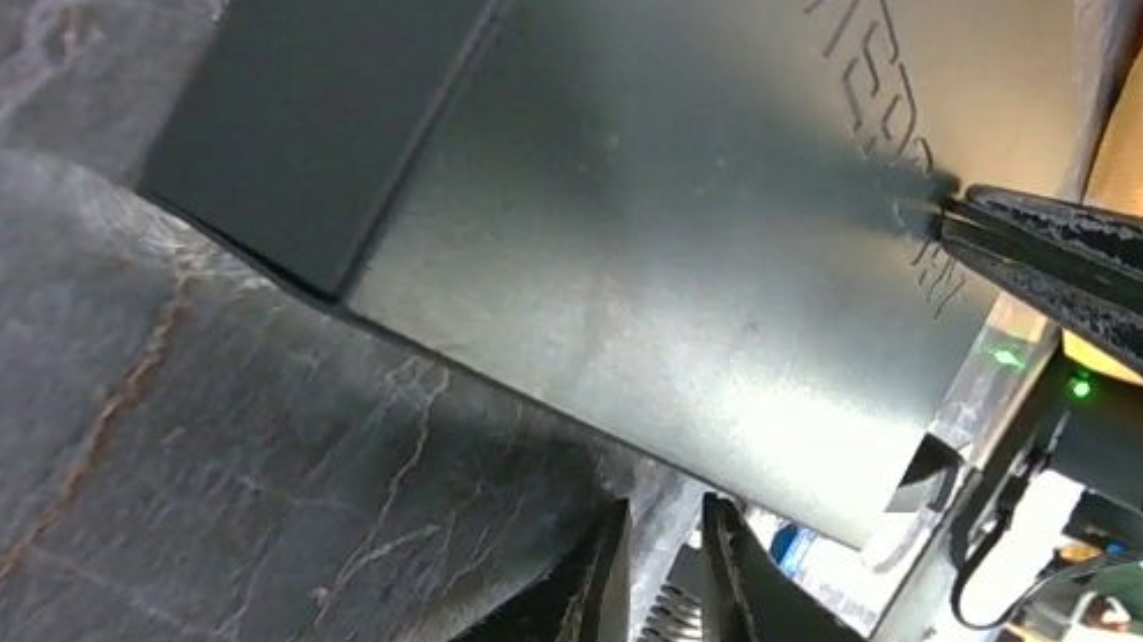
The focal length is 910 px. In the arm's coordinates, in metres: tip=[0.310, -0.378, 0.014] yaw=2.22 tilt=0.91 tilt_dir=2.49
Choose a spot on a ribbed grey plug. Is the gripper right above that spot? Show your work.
Ribbed grey plug: pixel (670, 626)
Where the gripper would land: (626, 497)
Gap right in the image ≈ 0.006 m
Gap up in the image ≈ -0.036 m
Image right, in the arm's axes = (cos(yaw), sin(yaw)) = (cos(2.22), sin(2.22)) = (-0.605, 0.797)
Image up, in the arm's axes = (-sin(yaw), cos(yaw)) = (-0.797, -0.605)
Move = gap right × image right + gap up × image up = 0.006 × (-0.605, 0.797) + (-0.036) × (-0.797, -0.605) = (0.025, 0.027) m
New position = tip + move = (0.310, -0.378) + (0.025, 0.027) = (0.335, -0.351) m
Length of the move = √(0.025² + 0.027²) = 0.037 m
Lined up (within 0.02 m)? 0.037 ≥ 0.02, so no
